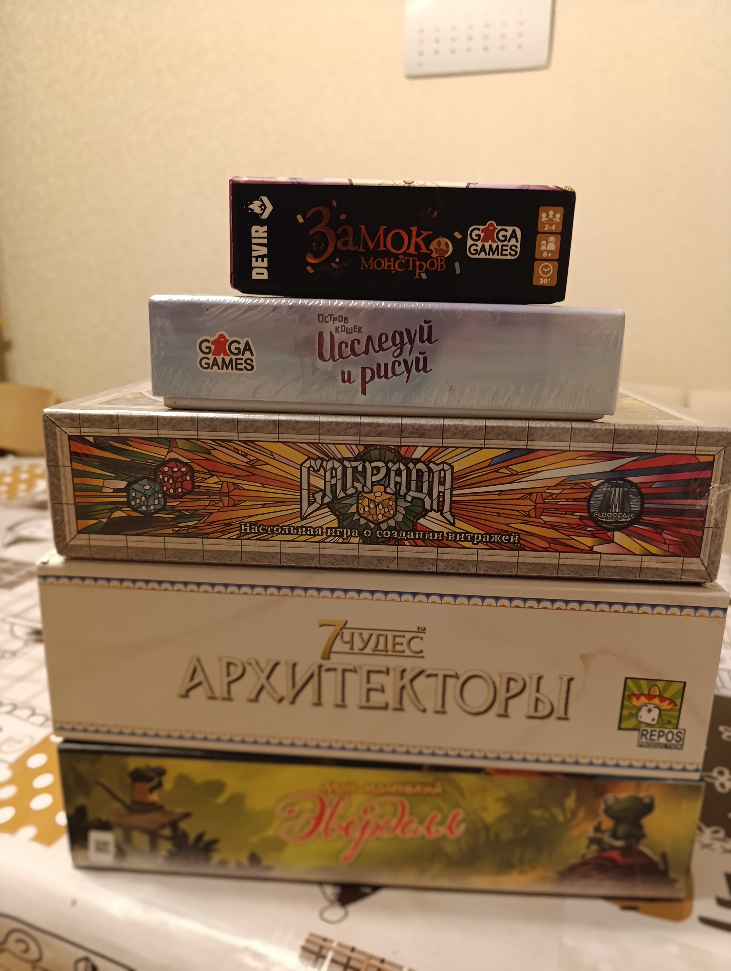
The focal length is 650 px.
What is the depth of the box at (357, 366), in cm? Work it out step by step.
Edges: (151, 351), (619, 366)
Physical size: about 23.9 cm
Size in the image = sqrt((619 - 151)^2 + (366 - 351)^2) = 468 px
Depth = focal length * physical size / size in the image = 650 * 23.9 / 468 = 33.2 cm
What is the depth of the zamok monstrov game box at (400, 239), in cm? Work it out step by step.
Edges: (231, 235), (570, 246)
Physical size: about 16.3 cm
Size in the image = sqrt((570 - 231)^2 + (246 - 235)^2) = 339 px
Depth = focal length * physical size / size in the image = 650 * 16.3 / 339 = 31.3 cm
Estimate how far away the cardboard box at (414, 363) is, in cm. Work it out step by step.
Edges: (151, 352), (620, 364)
Physical size: about 23.9 cm
Size in the image = sqrt((620 - 151)^2 + (364 - 352)^2) = 469 px
Depth = focal length * physical size / size in the image = 650 * 23.9 / 469 = 33.1 cm
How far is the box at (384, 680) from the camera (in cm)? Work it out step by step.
Edges: (42, 642), (718, 672)
Physical size: about 37.8 cm
Size in the image = sqrt((718 - 42)^2 + (672 - 642)^2) = 677 px
Depth = focal length * physical size / size in the image = 650 * 37.8 / 677 = 36.3 cm
